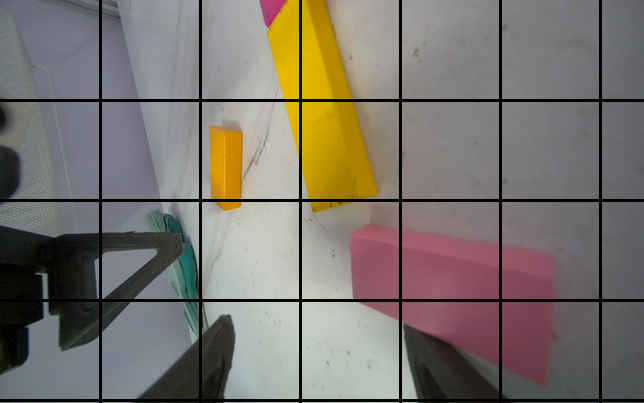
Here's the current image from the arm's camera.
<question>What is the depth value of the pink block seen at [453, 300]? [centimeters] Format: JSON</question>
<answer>{"result_cm": 7.2}</answer>
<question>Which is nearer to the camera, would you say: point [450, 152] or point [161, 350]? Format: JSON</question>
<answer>{"result": "point [450, 152]"}</answer>
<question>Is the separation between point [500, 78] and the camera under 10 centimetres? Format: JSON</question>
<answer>{"result": true}</answer>
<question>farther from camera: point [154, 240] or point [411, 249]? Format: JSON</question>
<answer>{"result": "point [154, 240]"}</answer>
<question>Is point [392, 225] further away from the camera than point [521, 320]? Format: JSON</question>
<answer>{"result": true}</answer>
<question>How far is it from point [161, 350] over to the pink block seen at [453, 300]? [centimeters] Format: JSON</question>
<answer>{"result_cm": 59.6}</answer>
